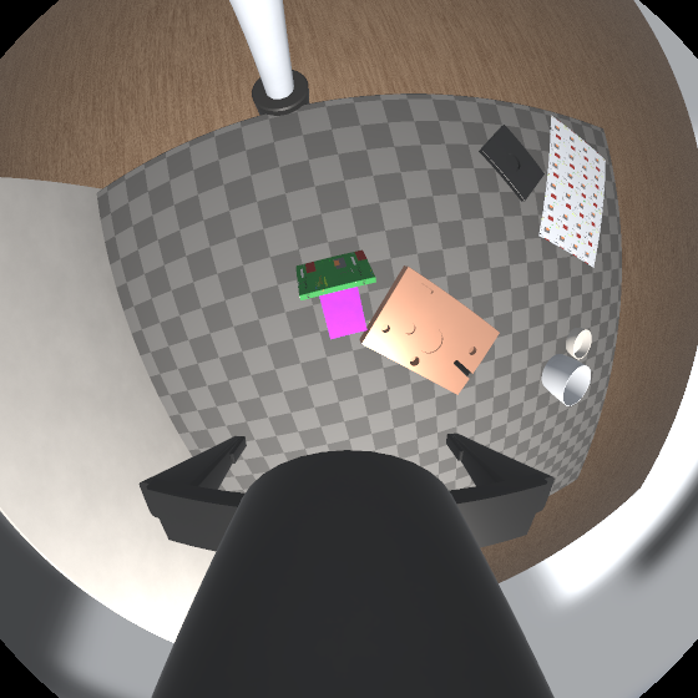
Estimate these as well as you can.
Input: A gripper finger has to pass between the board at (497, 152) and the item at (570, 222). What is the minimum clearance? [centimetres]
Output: Around 1.7 cm.
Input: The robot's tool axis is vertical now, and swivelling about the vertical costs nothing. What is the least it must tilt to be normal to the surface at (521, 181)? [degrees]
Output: Around 0°.
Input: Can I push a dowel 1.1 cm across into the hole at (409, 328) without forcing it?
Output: Yep.
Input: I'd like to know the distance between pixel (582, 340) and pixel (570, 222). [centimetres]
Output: Around 28.6 cm.
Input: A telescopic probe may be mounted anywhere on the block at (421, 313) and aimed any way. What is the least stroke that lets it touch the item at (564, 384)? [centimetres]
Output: Around 19.4 cm.
